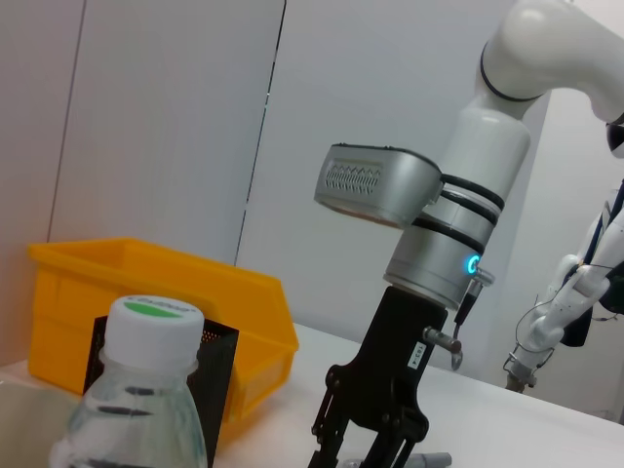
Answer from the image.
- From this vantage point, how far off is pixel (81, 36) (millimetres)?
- 552 millimetres.
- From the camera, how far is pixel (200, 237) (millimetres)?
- 847 millimetres.
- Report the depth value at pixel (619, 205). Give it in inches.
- 76.1 inches.
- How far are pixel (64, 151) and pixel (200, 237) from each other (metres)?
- 0.304 metres.
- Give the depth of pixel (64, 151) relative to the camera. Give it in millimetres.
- 565 millimetres.
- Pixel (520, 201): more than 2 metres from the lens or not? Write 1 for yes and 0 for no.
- 0
